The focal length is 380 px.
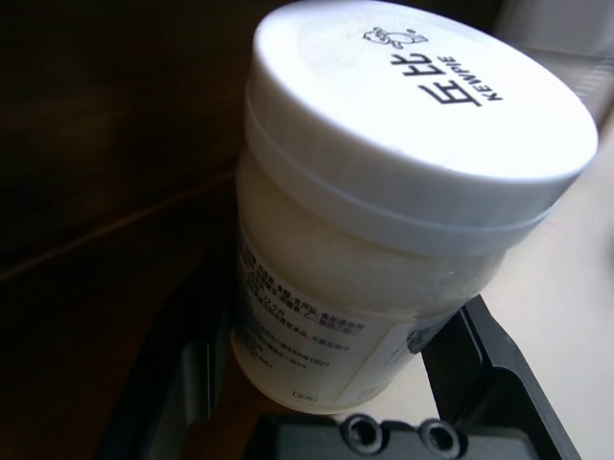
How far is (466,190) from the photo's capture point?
0.168 feet

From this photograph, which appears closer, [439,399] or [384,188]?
[384,188]

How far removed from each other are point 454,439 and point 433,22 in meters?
0.07

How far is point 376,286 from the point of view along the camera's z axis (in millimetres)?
56

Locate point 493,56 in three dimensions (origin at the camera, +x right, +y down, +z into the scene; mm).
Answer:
(34, -32, 67)

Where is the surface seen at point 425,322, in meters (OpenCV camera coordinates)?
(0.020, 0.016, 0.064)

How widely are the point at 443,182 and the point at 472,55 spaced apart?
0.03m

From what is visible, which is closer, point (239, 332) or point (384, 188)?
point (384, 188)

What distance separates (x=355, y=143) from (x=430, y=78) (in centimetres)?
1.9

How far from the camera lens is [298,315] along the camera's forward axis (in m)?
0.06

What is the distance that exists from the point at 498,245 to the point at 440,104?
2.3 centimetres

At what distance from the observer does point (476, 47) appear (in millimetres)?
68

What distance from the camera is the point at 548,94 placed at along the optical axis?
0.06 m

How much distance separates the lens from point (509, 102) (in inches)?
2.31

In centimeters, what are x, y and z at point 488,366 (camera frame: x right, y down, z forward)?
(3.3, 2.5, 6.7)

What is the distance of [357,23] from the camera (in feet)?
0.22

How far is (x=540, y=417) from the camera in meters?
0.06

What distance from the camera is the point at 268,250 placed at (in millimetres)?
60

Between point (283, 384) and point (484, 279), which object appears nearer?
point (484, 279)

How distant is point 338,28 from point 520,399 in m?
0.07

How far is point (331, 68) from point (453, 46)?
0.084ft
